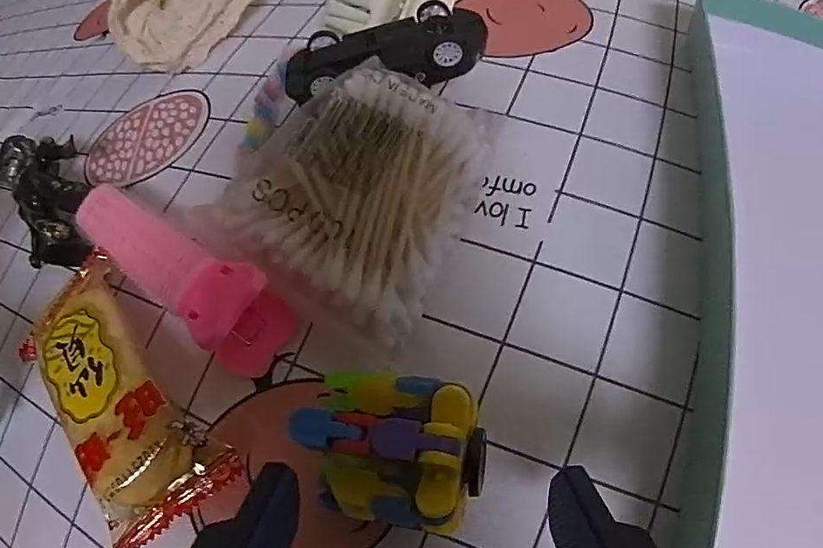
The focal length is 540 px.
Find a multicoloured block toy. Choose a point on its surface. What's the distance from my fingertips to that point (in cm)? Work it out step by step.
Where the fingertips would meet: at (422, 481), depth ≈ 12.9 cm
Multicoloured block toy: at (401, 443), depth ≈ 11.5 cm
Ahead = object depth − fingertip depth = 11.5 − 12.9 = -1.4 cm
Right of the fingertips ≈ -0.5 cm
Down from the fingertips ≈ -1.3 cm
Distance = √(ahead² + right² + down²) = √((-1.4)² + (-0.5)² + (-1.3)²) = 2.0 cm
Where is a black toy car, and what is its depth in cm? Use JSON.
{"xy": [435, 45], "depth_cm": 16.4}
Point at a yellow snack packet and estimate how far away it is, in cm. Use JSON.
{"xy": [145, 459], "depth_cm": 13.8}
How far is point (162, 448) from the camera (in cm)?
13.9
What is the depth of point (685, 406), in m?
0.144
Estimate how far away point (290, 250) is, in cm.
15.4
